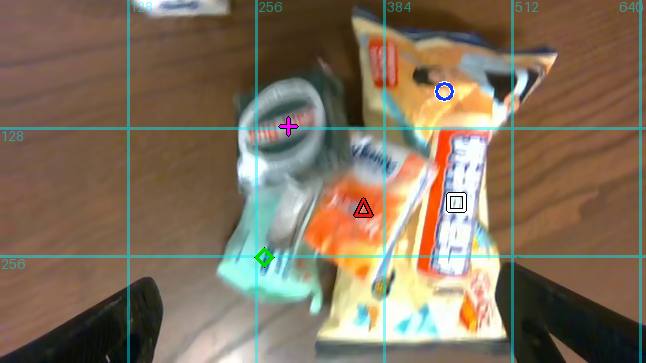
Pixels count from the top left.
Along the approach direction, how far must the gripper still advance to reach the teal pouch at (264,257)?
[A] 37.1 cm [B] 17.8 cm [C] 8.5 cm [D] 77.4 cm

C

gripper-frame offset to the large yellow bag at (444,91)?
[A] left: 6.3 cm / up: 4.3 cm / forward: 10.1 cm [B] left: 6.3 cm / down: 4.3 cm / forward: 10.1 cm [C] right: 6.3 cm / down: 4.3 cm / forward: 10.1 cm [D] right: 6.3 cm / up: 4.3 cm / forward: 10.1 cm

D

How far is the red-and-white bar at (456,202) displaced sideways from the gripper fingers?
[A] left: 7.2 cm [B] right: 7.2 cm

B

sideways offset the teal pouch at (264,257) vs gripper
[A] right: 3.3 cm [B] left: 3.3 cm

B

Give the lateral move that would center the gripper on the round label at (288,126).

Left: 1.9 cm.

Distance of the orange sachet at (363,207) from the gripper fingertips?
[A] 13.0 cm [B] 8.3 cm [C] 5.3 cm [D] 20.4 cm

B

